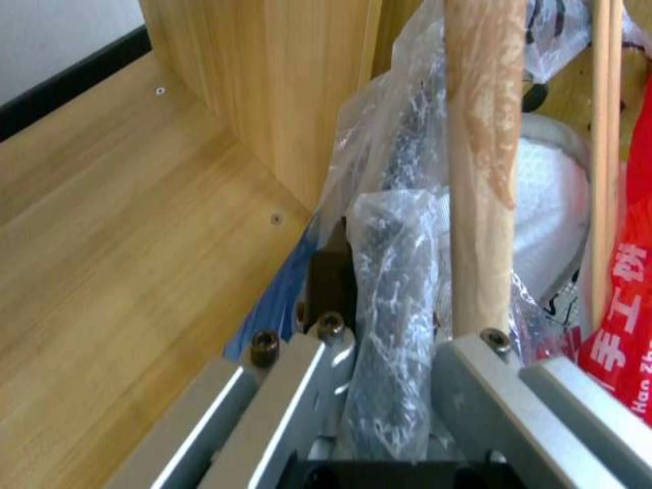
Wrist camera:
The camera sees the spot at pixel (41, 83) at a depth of 52.6 cm.
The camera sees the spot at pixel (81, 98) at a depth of 46.6 cm.
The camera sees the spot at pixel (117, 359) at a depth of 32.6 cm.
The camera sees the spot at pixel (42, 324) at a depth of 33.6 cm.
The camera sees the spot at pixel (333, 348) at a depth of 9.3 cm.
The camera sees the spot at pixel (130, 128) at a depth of 45.0 cm.
